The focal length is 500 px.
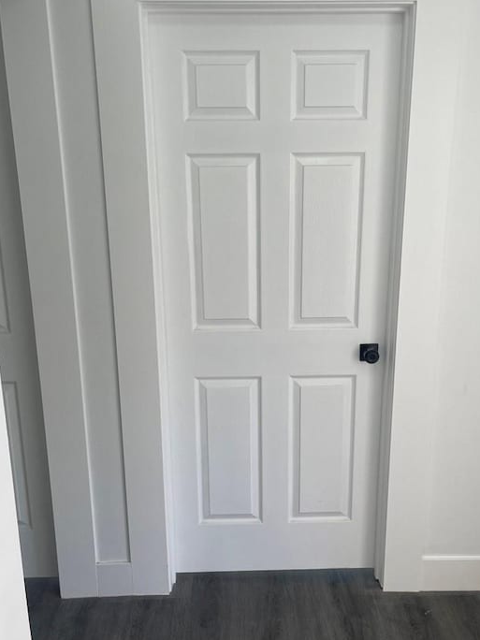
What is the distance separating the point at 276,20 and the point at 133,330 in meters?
1.07

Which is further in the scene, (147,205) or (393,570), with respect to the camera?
(393,570)

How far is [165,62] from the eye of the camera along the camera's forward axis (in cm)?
157

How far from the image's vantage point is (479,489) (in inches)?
72.3

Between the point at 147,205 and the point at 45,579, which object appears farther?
the point at 45,579

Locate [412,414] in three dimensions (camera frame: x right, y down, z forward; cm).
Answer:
(60, 33, 174)

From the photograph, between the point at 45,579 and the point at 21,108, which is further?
the point at 45,579

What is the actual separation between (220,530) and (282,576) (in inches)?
12.1

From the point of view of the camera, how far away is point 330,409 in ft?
6.07

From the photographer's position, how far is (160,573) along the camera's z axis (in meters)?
1.88

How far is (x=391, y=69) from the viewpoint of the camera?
1570 millimetres

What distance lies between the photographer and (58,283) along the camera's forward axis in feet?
5.40

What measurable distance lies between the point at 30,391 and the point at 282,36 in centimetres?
145

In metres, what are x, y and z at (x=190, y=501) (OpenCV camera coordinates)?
(-0.19, 0.69, 1.93)

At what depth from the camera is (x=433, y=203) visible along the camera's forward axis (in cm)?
157

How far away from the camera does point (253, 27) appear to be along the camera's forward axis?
1541 mm

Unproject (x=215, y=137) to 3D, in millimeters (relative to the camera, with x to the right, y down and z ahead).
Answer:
(-78, -589, 1624)

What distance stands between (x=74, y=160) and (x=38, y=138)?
0.12 metres

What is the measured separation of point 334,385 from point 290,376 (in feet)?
0.54

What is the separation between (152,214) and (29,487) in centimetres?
112

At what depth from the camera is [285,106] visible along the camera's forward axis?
5.26 feet
